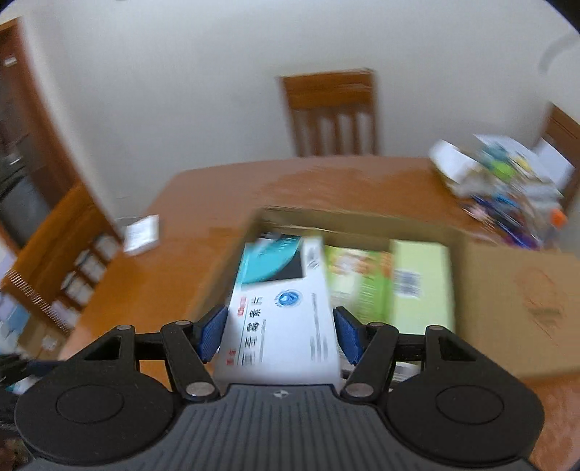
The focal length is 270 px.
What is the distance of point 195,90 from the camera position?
1.125m

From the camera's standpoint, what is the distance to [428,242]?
31.0 cm

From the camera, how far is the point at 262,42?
2.983ft

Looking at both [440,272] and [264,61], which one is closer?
[440,272]

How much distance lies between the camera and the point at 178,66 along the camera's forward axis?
40.90 inches

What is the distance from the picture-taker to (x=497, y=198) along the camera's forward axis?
1.398ft

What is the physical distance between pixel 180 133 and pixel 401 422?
1552 mm

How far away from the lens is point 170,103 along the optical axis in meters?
1.194

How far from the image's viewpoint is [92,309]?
0.446 metres

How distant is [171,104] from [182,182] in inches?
31.87

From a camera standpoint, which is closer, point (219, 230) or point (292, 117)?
point (219, 230)

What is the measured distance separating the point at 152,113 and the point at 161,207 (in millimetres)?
980

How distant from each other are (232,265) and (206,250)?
0.181 metres

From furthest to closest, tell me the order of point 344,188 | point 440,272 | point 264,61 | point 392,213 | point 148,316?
point 264,61
point 344,188
point 392,213
point 148,316
point 440,272

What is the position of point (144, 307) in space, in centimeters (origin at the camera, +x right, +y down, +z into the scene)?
(-23.9, 10.5, 42.8)

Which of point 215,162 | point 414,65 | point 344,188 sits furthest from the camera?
point 215,162

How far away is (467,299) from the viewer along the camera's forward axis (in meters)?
0.235

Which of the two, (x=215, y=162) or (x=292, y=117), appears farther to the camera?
(x=215, y=162)

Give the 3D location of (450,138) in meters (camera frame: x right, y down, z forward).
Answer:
(0.794, -0.516, 1.007)

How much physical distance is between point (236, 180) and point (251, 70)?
2.367ft

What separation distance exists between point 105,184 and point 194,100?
1.156m

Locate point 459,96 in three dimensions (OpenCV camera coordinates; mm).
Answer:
(791, -668, 854)

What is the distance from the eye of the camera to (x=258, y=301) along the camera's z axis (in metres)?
0.134
